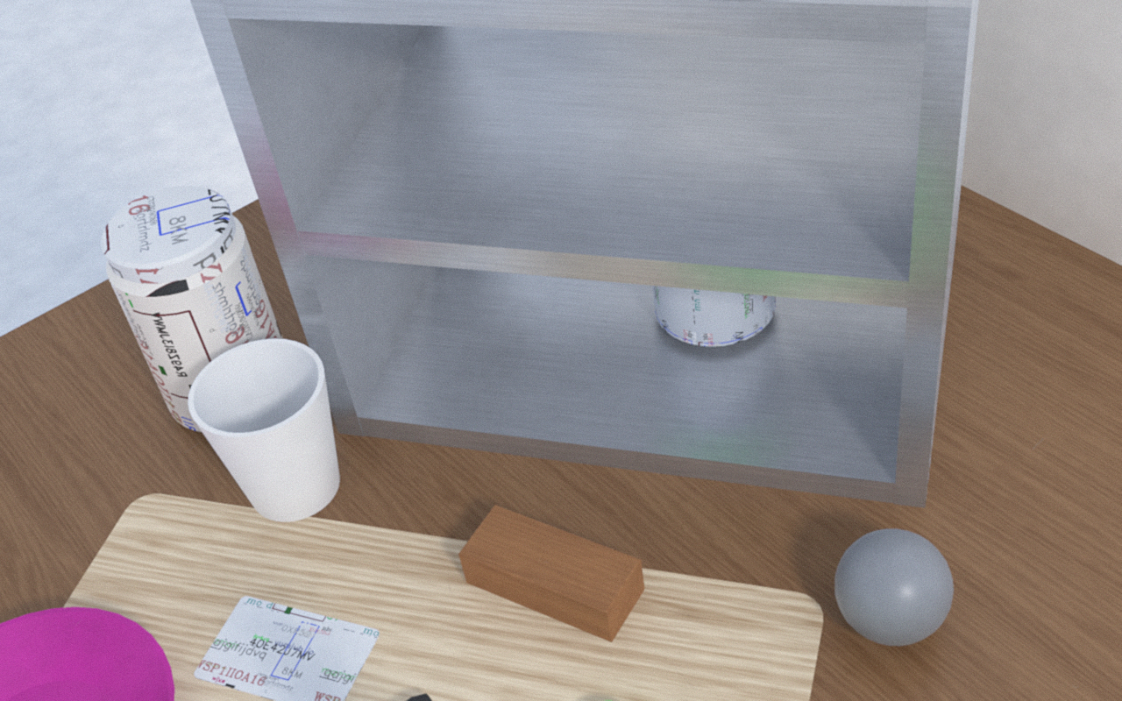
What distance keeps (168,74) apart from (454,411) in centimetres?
216.7

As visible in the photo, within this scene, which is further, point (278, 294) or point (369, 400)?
point (278, 294)

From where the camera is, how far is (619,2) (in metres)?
0.575

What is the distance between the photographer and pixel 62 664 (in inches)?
28.60

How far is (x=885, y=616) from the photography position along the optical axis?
25.54 inches

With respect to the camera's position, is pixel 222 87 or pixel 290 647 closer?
pixel 222 87

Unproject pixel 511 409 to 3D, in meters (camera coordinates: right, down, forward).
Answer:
(-0.029, 0.035, 0.811)

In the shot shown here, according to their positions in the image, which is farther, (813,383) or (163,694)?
(813,383)

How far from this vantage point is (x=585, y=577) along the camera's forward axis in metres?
0.702

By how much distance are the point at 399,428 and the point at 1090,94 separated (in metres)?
0.455

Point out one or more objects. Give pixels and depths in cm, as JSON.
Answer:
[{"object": "block", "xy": [553, 572], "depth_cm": 70.7}, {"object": "card", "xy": [287, 653], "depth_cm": 72.3}]

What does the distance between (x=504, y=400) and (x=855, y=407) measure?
0.672 ft

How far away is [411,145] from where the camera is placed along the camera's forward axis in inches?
30.25

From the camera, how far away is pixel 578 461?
79.5 cm

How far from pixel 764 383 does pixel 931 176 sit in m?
0.232

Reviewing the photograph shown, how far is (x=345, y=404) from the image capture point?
816 millimetres

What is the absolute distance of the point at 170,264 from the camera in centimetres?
75.6

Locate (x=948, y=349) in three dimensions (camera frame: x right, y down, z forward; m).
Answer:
(0.233, -0.001, 0.826)
